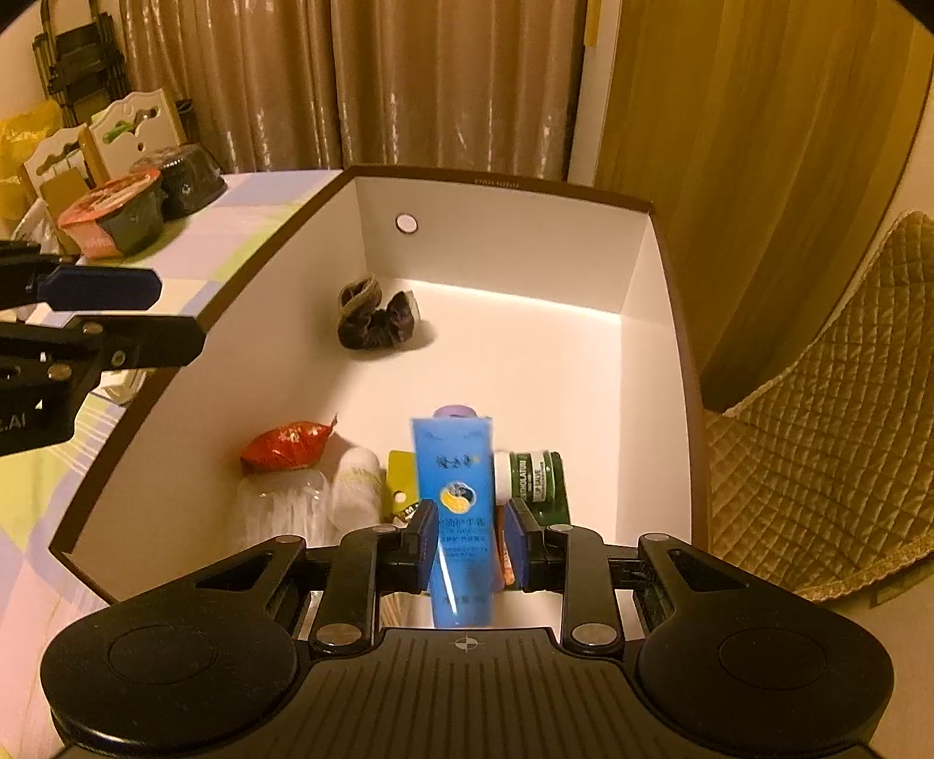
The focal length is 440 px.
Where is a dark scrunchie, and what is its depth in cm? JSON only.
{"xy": [374, 319], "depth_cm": 31.6}
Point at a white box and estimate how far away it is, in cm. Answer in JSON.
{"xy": [502, 246], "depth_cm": 34.5}
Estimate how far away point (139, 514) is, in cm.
16.4
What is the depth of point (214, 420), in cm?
21.7
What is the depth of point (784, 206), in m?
0.48
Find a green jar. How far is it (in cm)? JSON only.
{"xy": [535, 476], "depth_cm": 23.9}
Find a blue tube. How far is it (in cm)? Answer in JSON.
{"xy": [459, 508], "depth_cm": 22.4}
